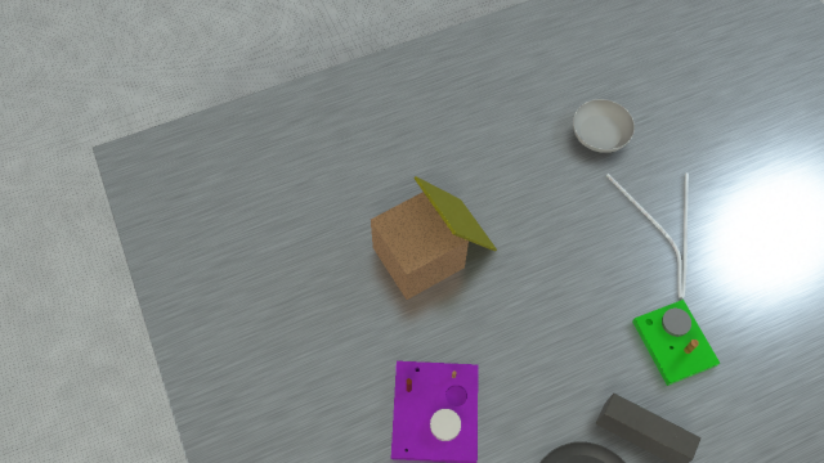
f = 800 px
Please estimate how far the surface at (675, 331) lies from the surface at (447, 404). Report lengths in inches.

12.2 in

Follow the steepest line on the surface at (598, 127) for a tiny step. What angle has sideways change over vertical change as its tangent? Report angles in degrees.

90°

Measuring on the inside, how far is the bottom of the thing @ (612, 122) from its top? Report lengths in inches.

0.8 in

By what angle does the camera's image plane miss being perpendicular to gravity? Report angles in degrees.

27°

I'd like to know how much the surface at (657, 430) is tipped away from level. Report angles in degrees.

0°

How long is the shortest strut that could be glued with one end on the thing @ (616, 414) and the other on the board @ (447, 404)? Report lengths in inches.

5.8 in

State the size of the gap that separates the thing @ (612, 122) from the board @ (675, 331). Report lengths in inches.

9.4 in

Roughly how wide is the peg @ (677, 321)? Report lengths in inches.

1.4 in

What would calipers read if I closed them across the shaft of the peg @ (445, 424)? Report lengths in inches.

1.5 in

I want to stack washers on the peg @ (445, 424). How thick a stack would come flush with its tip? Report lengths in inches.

0.4 in

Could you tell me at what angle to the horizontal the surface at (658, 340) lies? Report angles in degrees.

0°

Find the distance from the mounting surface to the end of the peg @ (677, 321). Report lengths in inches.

0.3 in

